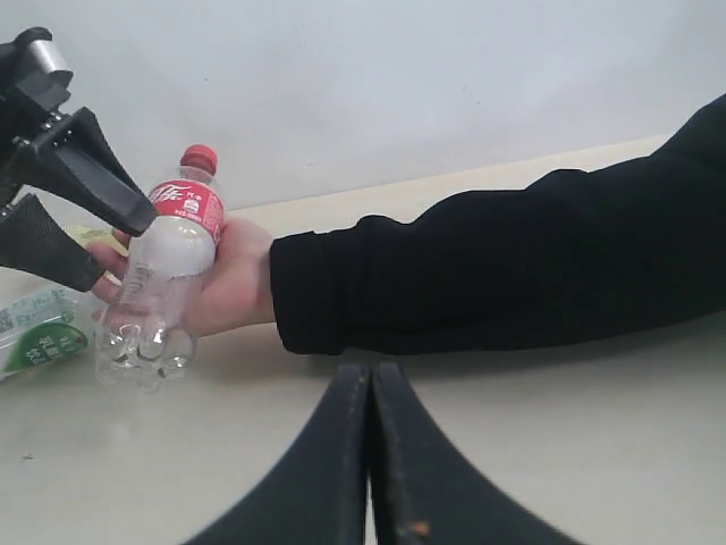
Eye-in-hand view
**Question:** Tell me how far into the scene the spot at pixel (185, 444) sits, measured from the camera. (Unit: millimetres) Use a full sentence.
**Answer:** The estimated depth of the spot at pixel (185, 444) from the camera is 370 mm.

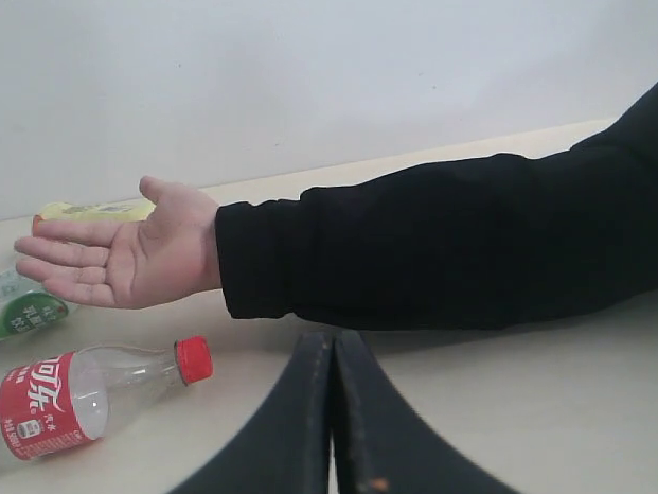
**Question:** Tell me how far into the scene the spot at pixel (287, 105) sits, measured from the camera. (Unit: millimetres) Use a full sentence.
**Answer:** The estimated depth of the spot at pixel (287, 105) from the camera is 630 mm.

